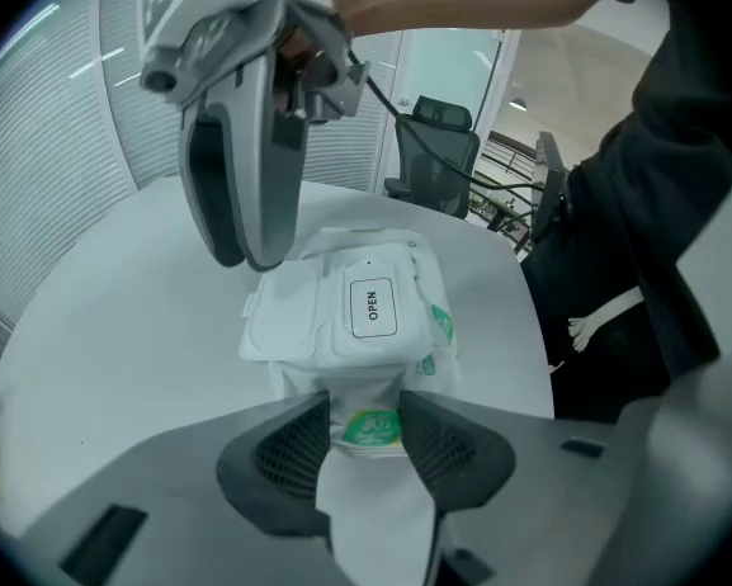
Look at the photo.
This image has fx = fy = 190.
Q: Need depth of the pack from the camera. Tell me briefly.
A: Along the camera's viewing axis, the pack is 124 mm out.
